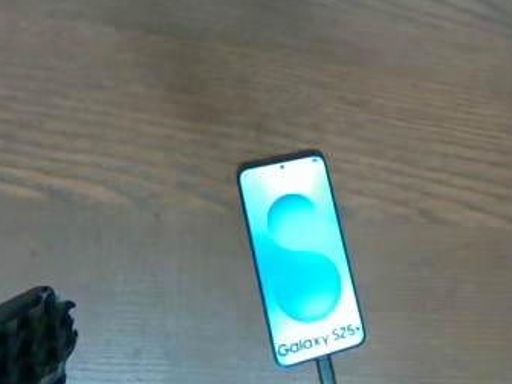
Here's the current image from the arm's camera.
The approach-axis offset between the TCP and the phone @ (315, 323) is 218 mm.
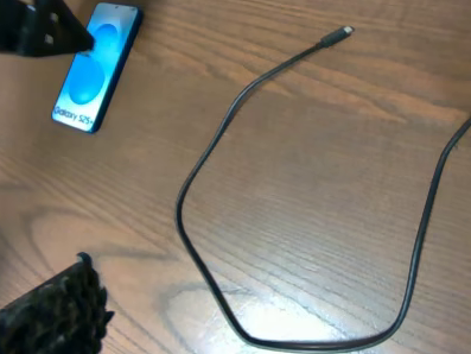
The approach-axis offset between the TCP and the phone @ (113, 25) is 392 mm.
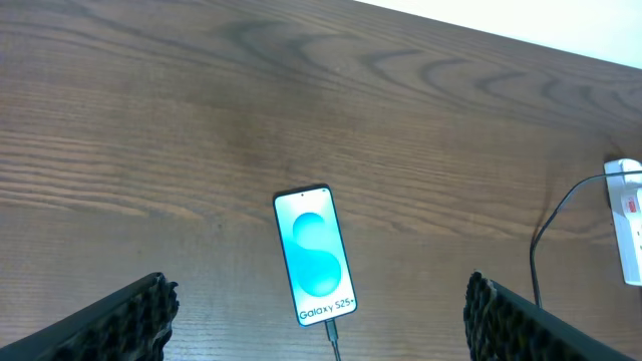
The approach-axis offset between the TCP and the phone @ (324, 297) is 217 mm.
